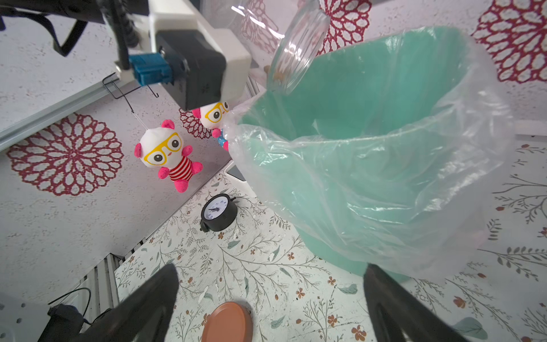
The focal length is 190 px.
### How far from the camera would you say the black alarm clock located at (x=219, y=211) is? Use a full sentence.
Measured from the camera, the black alarm clock located at (x=219, y=211) is 49.6 cm away.

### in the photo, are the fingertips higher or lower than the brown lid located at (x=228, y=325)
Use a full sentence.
In the photo, the fingertips appear higher than the brown lid located at (x=228, y=325).

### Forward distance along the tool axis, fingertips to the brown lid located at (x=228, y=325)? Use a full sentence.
Counting only the direction the gripper points, the brown lid located at (x=228, y=325) is ahead of the jaw tips by 10.6 cm.

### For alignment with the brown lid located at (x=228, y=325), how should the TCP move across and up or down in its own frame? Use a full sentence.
Relative to where the gripper currently aims, the brown lid located at (x=228, y=325) lies 7.0 cm to the left and 26.3 cm down.

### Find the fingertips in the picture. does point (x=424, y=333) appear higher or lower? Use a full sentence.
In the picture, point (x=424, y=333) appears lower than the fingertips.

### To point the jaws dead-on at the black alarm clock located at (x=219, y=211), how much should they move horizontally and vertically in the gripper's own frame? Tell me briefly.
Go 13.8 cm to the left and 23.0 cm down.

